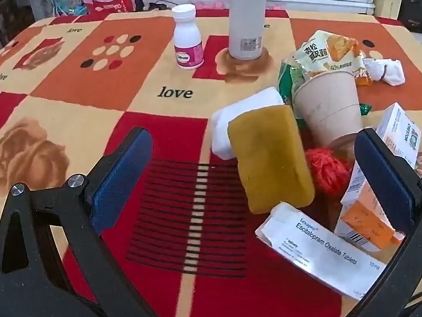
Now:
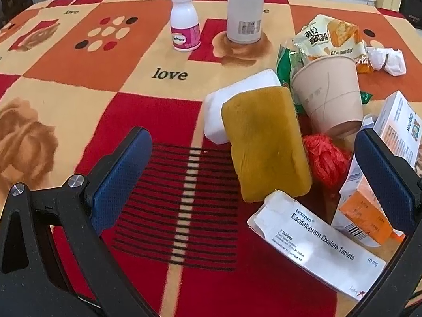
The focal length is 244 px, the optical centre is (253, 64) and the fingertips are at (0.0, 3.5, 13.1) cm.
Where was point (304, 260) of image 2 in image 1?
[310, 266]
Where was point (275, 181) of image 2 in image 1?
[280, 193]
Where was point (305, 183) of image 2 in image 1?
[308, 195]
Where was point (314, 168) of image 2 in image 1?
[316, 180]
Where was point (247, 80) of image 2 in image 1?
[251, 98]
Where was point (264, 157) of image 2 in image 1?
[269, 172]
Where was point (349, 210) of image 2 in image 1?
[350, 218]
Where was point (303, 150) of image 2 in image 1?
[306, 163]
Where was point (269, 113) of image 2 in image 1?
[273, 130]
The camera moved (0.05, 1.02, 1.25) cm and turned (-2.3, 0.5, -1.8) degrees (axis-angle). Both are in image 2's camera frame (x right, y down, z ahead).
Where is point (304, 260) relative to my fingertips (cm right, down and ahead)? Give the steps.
In image 1: (310, 266)
Lens distortion: too large to triangulate
Depth ≈ 13.3 cm
Right of the camera ≈ 3.8 cm
Down from the camera ≈ 14.4 cm
From the fingertips = (right, down, depth) - fingertips = (3.8, 14.4, 13.3) - (0.0, 3.5, 13.1) = (3.8, 10.9, 0.2) cm
Between the fingers? no
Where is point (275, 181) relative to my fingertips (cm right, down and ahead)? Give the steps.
In image 1: (280, 193)
Lens distortion: too large to triangulate
Depth ≈ 18.5 cm
Right of the camera ≈ 1.8 cm
Down from the camera ≈ 9.7 cm
From the fingertips = (right, down, depth) - fingertips = (1.8, 9.7, 18.5) - (0.0, 3.5, 13.1) = (1.8, 6.2, 5.4) cm
Between the fingers? no
